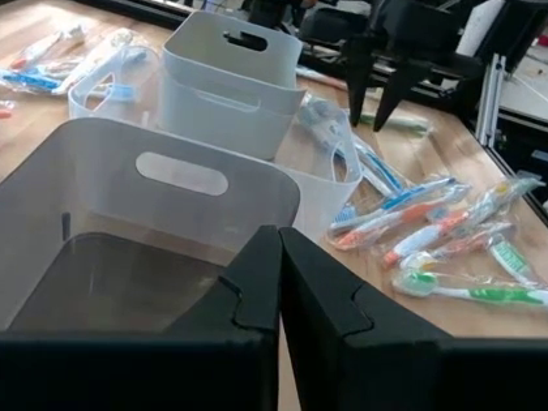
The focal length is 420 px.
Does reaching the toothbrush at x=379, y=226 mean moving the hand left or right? right
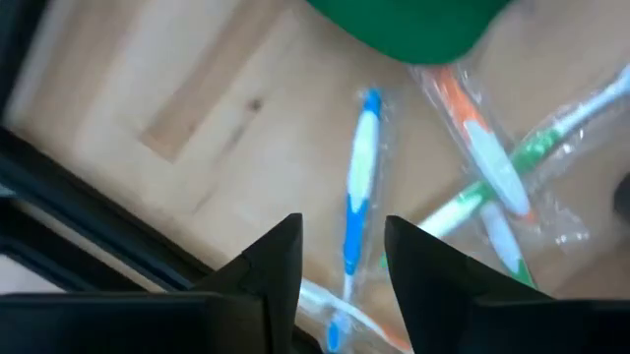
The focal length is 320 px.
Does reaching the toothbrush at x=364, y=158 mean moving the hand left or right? right
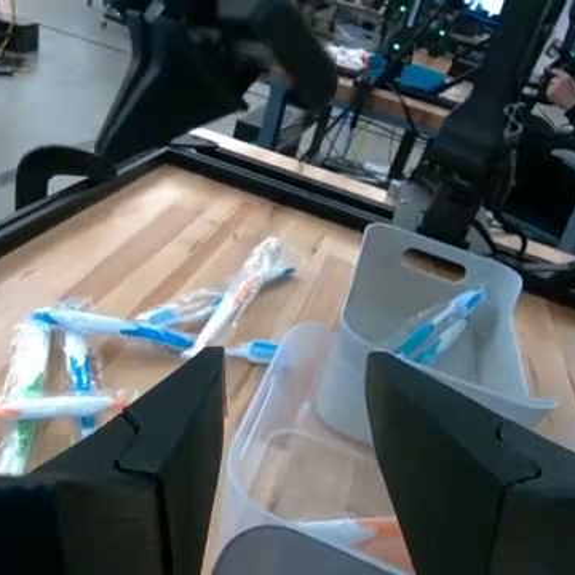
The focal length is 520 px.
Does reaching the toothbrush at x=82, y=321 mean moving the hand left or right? left
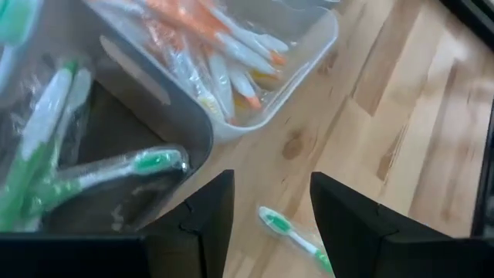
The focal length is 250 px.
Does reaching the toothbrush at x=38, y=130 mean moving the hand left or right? left
